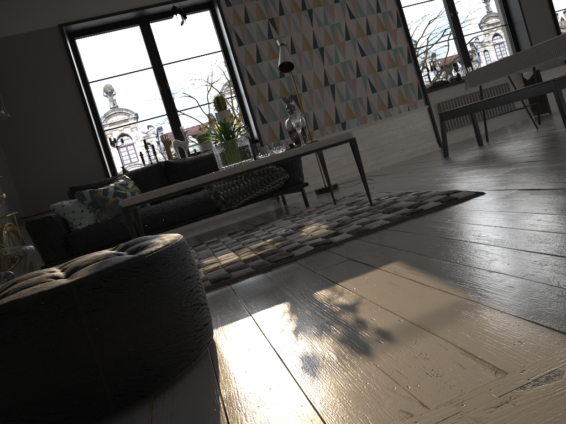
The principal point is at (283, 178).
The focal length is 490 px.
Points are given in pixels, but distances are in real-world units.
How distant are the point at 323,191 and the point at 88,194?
2.30m

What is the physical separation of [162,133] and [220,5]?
31057mm

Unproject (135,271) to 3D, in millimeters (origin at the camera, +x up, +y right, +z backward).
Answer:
(-226, -358, -1183)

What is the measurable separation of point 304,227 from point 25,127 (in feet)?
12.6

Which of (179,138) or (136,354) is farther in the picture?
(179,138)

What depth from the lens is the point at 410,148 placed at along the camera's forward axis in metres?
6.38

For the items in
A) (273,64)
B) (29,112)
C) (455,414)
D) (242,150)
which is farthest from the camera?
(273,64)

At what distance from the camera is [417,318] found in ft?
3.87

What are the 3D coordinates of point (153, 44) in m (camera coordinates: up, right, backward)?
(1.61, -1.56, -5.87)

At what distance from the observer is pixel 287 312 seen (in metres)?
1.52

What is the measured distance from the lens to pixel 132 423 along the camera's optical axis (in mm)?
1079

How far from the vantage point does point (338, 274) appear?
180 cm

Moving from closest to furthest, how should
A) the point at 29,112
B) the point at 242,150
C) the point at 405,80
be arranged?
the point at 242,150 < the point at 29,112 < the point at 405,80

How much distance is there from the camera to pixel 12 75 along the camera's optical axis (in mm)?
5327

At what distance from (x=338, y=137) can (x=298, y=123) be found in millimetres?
372

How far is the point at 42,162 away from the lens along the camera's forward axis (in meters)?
5.37

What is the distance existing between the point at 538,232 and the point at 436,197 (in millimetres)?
1039

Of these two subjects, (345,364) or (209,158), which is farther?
(209,158)

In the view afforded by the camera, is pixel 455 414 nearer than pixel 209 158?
Yes

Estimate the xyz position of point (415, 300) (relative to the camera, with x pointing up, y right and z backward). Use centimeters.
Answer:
(-32, 35, -130)

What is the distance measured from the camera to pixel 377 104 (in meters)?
6.30

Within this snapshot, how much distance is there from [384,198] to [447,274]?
1792mm

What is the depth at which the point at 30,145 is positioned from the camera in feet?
17.5
